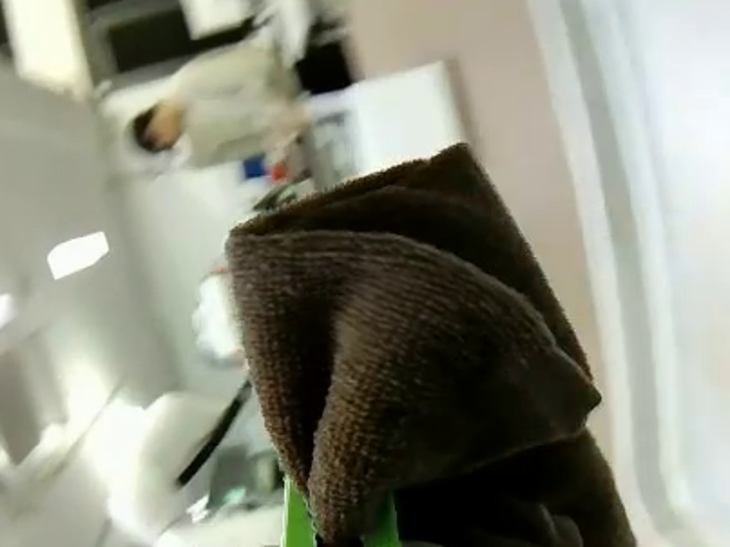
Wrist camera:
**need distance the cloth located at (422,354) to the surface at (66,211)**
457.6 centimetres.

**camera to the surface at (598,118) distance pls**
32.9 centimetres.

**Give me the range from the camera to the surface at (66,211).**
418.7 centimetres.

